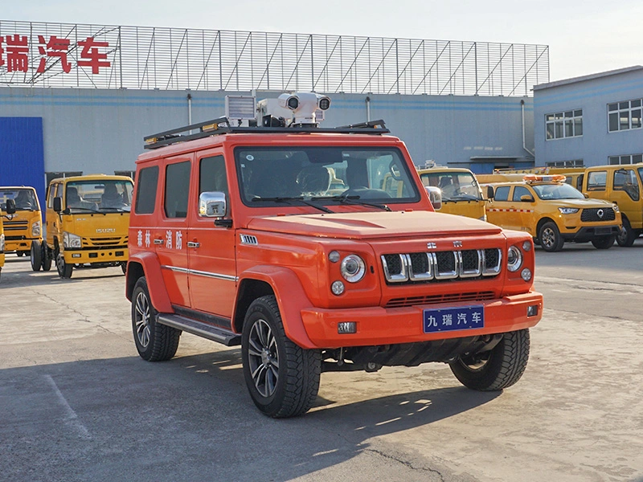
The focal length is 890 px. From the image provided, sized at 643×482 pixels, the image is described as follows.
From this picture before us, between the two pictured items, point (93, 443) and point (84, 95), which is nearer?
point (93, 443)

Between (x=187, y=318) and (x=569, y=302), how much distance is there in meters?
6.16

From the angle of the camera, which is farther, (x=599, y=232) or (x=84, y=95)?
(x=84, y=95)

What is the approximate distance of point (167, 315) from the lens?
821 centimetres

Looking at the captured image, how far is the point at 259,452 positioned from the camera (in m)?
5.35

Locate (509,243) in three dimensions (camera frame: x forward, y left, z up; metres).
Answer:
(6.22, -1.32, -0.01)

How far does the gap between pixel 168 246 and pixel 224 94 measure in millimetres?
35707

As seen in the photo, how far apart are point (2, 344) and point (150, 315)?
2.43 m

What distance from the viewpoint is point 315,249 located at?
227 inches

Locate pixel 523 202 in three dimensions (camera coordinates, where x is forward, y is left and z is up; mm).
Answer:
(22531, -5142, 992)

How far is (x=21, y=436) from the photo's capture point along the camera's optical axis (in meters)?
5.91

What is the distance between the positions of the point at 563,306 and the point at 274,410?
21.6 feet

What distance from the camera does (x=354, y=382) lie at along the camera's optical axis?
7.37m

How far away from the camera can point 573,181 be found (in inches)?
1021

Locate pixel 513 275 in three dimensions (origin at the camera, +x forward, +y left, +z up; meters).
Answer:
(6.23, -1.35, -0.25)

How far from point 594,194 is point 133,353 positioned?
17.7m

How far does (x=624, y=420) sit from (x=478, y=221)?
1.74 metres

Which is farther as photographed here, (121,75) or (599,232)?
(121,75)

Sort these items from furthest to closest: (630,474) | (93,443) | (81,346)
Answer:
(81,346)
(93,443)
(630,474)

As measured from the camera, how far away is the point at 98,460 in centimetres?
529

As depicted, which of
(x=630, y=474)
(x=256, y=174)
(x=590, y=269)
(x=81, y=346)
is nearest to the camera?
(x=630, y=474)

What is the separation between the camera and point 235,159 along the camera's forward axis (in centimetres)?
714

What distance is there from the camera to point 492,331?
5.98 meters
